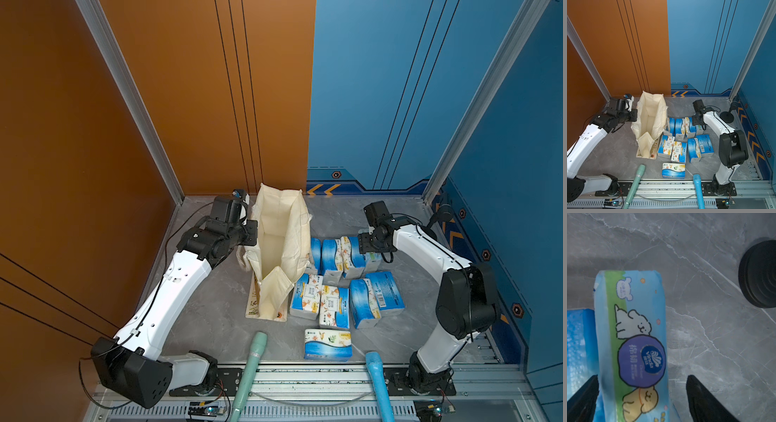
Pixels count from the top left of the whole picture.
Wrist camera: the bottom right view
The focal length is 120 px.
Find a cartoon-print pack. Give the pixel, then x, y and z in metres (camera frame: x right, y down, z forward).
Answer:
[633, 321], at (-0.030, 0.003, 0.087)

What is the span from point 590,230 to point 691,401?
0.239 m

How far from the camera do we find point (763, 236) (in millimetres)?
268

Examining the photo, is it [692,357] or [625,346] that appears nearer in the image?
[625,346]

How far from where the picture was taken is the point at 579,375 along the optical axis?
0.084m

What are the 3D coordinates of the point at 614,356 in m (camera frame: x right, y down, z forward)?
(-0.044, 0.028, 0.084)

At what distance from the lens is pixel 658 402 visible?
96mm

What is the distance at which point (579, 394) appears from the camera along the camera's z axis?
6.2 cm

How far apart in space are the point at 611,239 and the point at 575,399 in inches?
7.81

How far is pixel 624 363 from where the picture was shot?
0.284ft

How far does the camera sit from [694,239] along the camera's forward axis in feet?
0.715

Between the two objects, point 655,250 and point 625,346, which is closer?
point 625,346

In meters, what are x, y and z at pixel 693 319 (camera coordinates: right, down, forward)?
(0.036, 0.003, 0.223)

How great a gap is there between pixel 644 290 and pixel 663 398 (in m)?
0.083

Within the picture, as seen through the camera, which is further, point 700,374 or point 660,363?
point 700,374

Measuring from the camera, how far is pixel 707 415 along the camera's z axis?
0.076m

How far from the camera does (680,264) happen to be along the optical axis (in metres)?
0.210

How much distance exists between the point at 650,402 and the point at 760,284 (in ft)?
0.831
